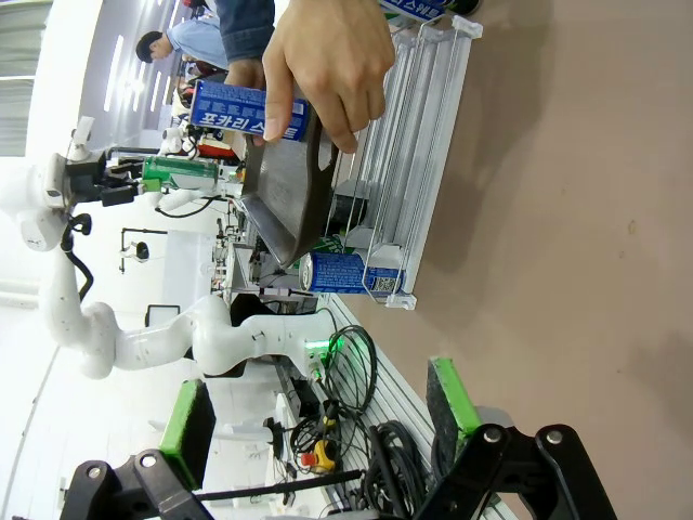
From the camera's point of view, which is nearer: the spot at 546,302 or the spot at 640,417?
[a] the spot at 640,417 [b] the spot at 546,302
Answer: [a] the spot at 640,417
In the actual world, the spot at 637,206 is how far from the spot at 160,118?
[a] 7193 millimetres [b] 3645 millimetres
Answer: [a] 7193 millimetres
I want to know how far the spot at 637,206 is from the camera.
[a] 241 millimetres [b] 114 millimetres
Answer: [a] 241 millimetres
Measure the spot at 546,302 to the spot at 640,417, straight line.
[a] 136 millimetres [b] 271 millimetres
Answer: [a] 136 millimetres
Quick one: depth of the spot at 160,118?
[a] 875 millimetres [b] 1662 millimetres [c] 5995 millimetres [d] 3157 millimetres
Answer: [c] 5995 millimetres
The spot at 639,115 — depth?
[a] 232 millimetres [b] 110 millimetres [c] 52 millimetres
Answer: [a] 232 millimetres
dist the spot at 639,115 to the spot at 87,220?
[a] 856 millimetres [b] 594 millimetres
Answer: [a] 856 millimetres
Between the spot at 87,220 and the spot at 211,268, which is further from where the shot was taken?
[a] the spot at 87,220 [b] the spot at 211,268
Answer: [b] the spot at 211,268
